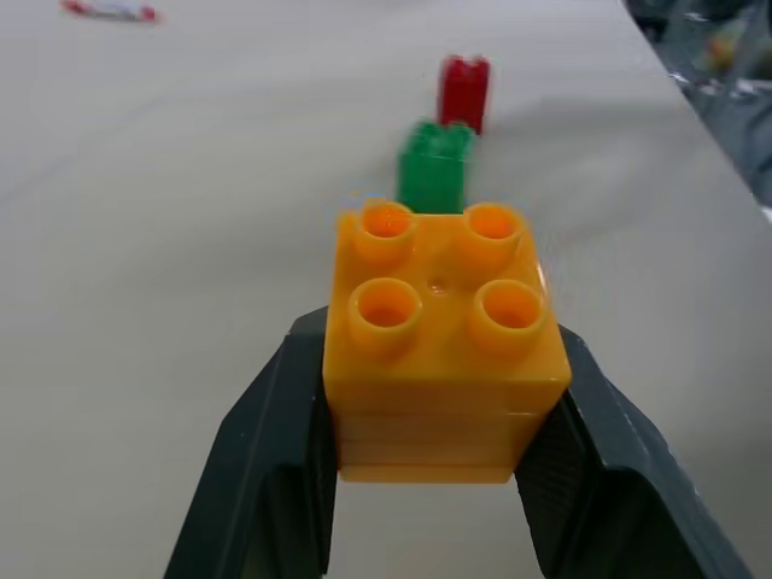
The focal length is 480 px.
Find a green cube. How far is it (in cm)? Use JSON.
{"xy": [436, 151], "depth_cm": 22.2}
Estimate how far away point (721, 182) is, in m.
0.273
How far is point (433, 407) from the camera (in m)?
0.067
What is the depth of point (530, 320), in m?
0.067
